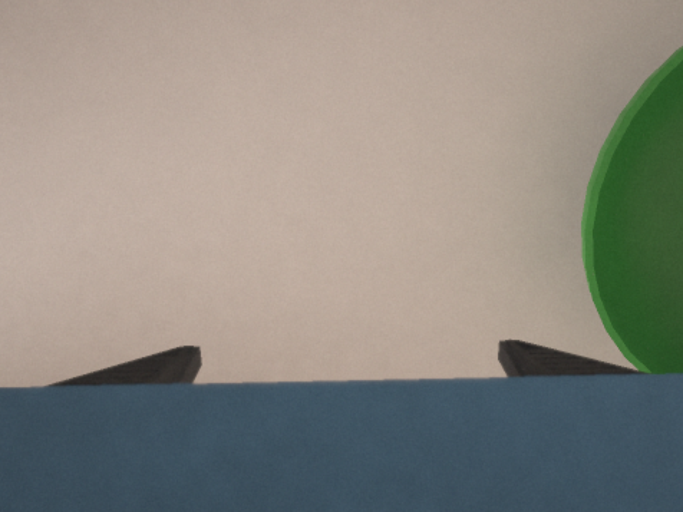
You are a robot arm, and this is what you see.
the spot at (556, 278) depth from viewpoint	0.265 m
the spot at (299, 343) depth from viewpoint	0.286 m
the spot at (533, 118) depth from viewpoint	0.243 m
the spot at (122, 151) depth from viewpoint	0.261 m
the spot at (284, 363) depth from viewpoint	0.290 m
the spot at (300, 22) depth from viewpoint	0.238 m
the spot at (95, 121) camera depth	0.257 m
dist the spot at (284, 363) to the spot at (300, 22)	0.170 m
